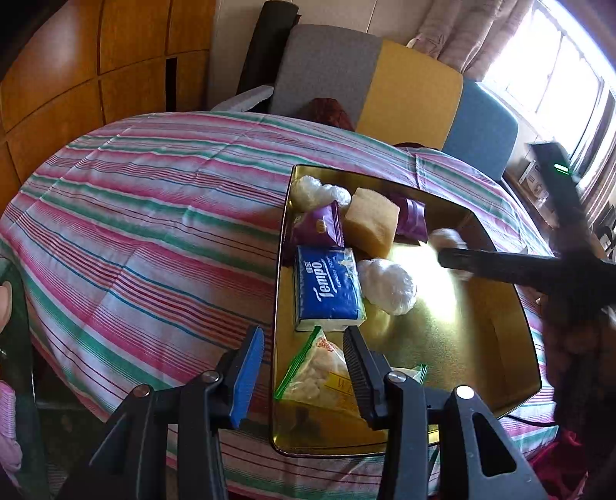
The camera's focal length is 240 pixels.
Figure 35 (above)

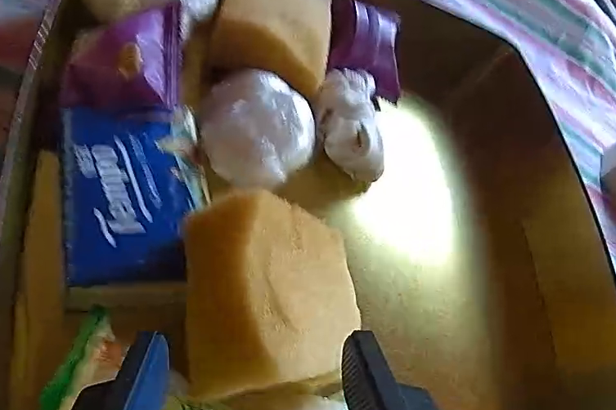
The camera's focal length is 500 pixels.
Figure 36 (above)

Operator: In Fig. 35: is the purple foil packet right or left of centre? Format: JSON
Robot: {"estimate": "right"}
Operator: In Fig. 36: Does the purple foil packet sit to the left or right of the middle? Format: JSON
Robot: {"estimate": "left"}
